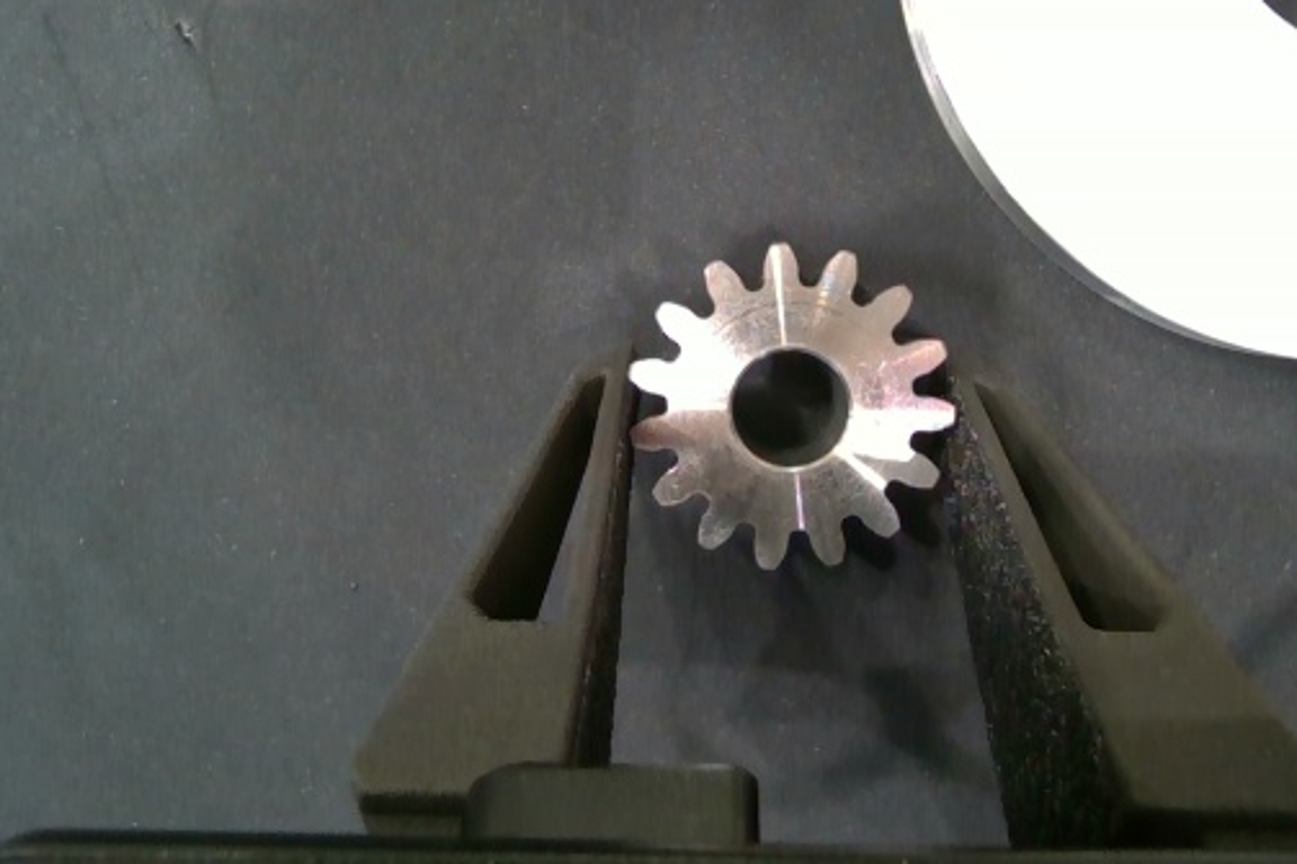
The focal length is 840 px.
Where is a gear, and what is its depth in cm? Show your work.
Pixel: (790, 424)
Edge pixels: (778, 246), (801, 529)
Size in pixels = √((801 − 778)² + (529 − 246)²) = 284 px
Actual size ≈ 3.9 cm
Depth = focal length × actual size ÷ size in pixels = 840 × 3.9 ÷ 284 = 11.5 cm
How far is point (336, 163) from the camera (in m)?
0.13
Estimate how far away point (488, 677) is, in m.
0.07
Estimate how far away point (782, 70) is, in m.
0.13
